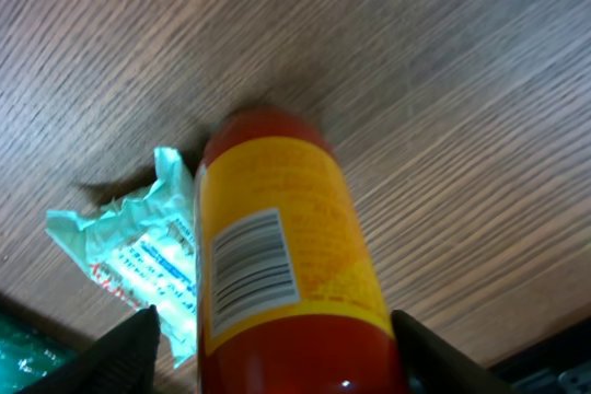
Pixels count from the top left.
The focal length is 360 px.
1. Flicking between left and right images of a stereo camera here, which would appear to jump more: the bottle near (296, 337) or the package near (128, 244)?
the bottle
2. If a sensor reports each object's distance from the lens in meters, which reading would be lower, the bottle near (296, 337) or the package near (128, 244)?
the bottle
